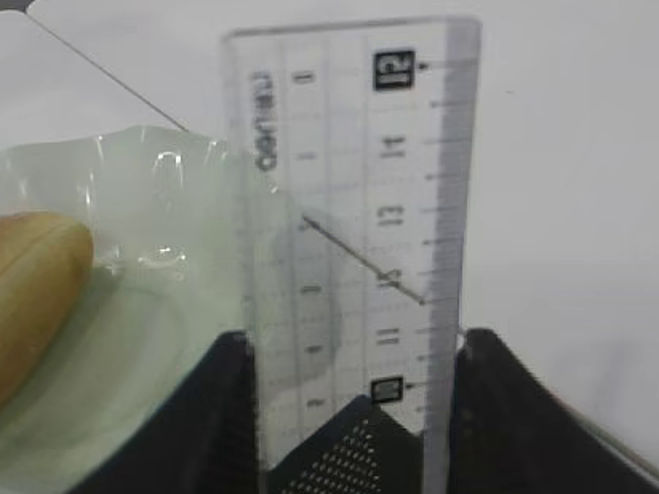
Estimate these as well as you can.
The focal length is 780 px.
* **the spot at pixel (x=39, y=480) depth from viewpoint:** 32.1 centimetres
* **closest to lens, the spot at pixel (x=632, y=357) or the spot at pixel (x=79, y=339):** the spot at pixel (x=632, y=357)
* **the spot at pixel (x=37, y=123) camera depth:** 55.5 centimetres
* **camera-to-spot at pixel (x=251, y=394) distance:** 11.0 centimetres
